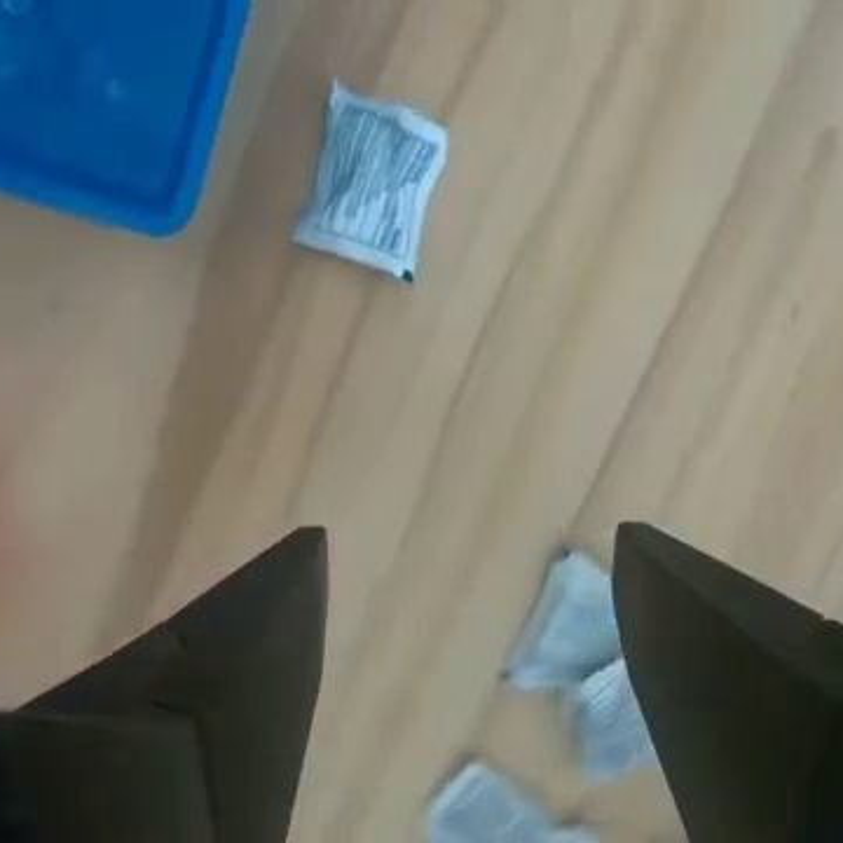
What distance is the blue bin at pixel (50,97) from the camera at? Roughly is fine. Write numbers in words.

Twenty-one centimetres.

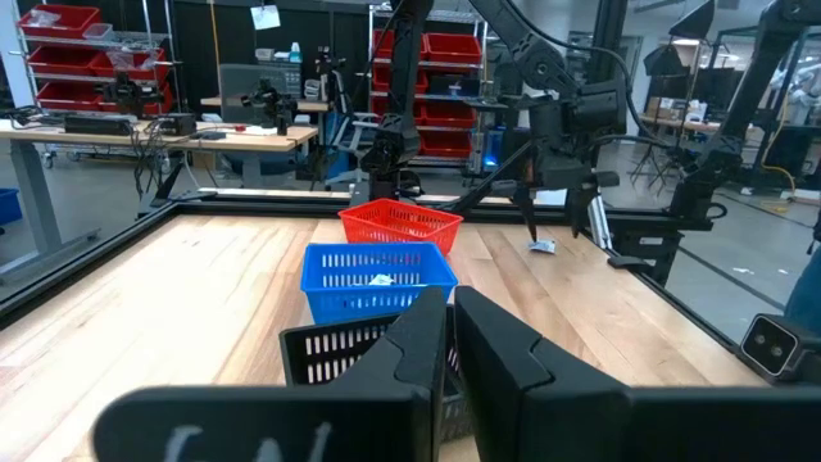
What distance is the blue bin at pixel (340,265) from the camera at? Roughly is fine. Write numbers in words.

Forty-nine centimetres.

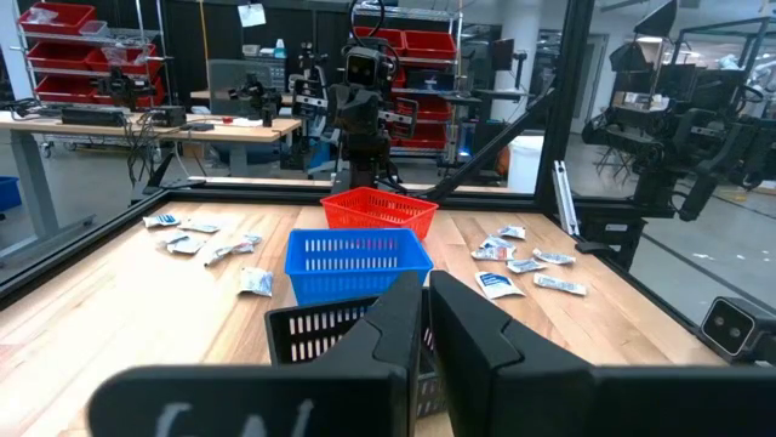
What distance is the blue bin at pixel (341,277) from the camera at? Roughly is fine. Write numbers in words.

Forty centimetres.

